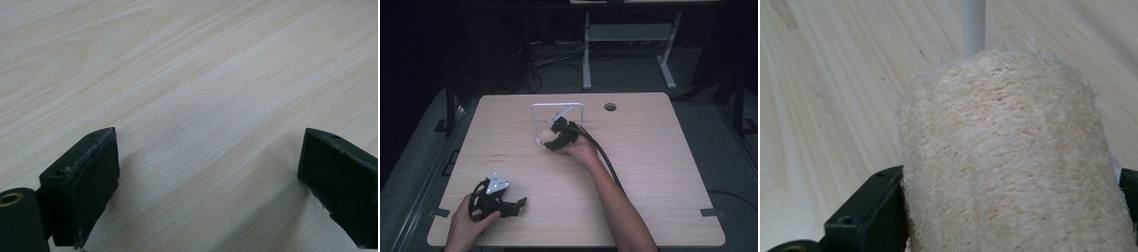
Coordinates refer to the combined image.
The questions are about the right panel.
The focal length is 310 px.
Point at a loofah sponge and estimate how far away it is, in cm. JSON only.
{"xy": [1009, 200], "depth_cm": 6.8}
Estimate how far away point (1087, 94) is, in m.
0.09
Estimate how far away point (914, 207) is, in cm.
7.9
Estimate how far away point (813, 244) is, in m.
0.07
